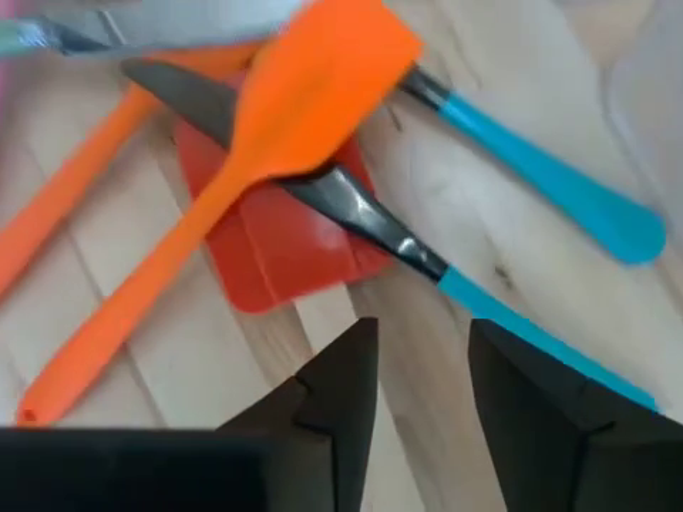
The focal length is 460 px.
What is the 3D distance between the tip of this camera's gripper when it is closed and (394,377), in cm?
7.9

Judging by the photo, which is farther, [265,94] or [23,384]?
[23,384]

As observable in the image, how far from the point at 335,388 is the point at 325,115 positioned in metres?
0.10

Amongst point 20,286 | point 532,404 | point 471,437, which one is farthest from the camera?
point 20,286

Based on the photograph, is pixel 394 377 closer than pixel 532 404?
No

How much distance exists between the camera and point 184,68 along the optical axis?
0.567ft

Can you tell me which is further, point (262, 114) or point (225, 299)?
point (225, 299)

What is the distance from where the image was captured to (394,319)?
0.18m

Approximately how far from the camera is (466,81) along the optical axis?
183mm

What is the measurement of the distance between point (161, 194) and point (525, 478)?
6.70 inches

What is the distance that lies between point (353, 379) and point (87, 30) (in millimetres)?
173

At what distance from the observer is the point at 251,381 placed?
187mm

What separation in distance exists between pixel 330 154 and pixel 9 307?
147 millimetres

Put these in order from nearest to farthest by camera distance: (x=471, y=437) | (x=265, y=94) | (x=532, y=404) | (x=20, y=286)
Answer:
(x=532, y=404)
(x=265, y=94)
(x=471, y=437)
(x=20, y=286)

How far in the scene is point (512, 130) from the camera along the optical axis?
0.18 meters

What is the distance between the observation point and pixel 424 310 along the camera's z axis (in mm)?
181

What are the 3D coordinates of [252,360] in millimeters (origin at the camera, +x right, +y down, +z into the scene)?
(-35, 41, 187)

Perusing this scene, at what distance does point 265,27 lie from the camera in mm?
173

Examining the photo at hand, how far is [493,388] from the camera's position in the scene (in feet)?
0.28

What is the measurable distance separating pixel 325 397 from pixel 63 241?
0.17 m

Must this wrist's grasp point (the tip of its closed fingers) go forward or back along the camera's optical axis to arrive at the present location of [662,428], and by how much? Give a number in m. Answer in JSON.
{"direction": "back", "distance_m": 0.052}

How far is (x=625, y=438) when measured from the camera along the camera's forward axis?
0.175ft

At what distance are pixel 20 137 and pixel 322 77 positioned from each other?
5.34 inches

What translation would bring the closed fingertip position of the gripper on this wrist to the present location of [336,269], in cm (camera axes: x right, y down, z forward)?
(-2.2, -1.4, 6.3)

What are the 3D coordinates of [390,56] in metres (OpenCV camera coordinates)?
(0.016, -0.063, 0.145)

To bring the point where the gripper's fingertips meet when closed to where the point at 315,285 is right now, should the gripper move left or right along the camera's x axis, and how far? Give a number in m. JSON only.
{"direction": "left", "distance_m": 0.029}

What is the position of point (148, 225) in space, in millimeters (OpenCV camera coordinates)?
(-77, -12, 194)
